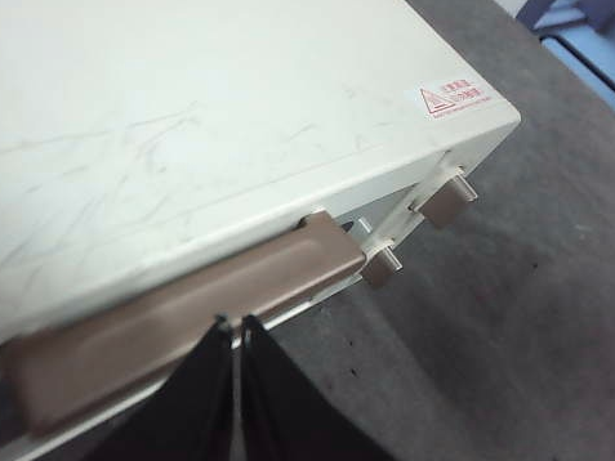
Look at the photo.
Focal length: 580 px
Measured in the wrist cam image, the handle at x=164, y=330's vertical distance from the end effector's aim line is 3.4 centimeters down.
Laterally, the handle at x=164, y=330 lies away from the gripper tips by 2.3 centimeters left.
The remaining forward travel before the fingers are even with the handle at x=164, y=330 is 4.4 centimeters.
